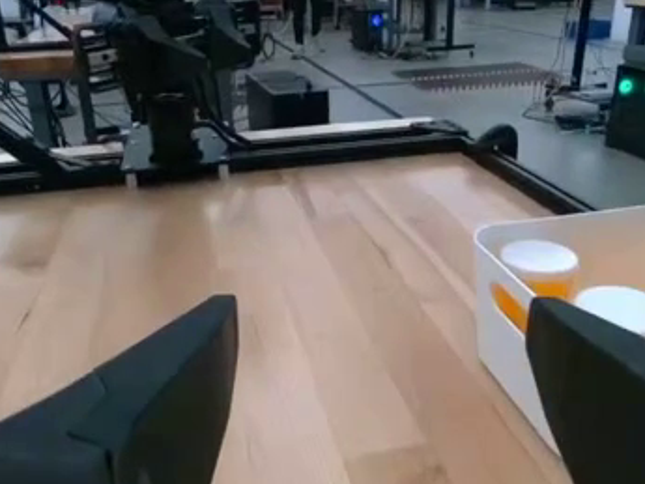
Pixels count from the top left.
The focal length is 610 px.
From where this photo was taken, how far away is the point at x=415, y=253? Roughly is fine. Around 54 cm
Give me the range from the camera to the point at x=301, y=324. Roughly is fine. Around 44 cm
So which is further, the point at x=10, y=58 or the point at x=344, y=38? The point at x=344, y=38
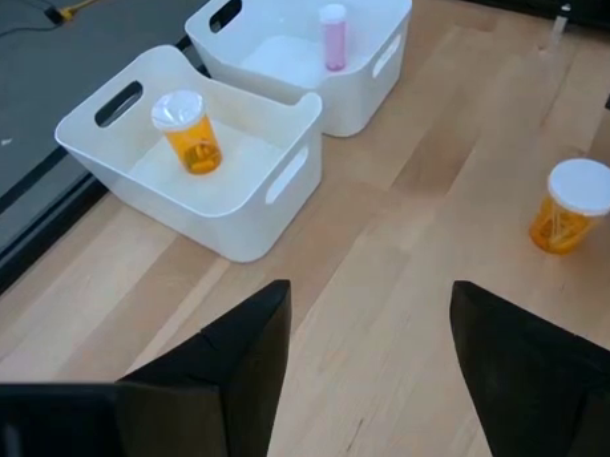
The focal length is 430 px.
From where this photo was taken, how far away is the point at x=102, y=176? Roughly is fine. Around 37 cm
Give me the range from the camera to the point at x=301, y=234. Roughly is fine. Around 37 cm
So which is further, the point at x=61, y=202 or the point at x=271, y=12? The point at x=271, y=12
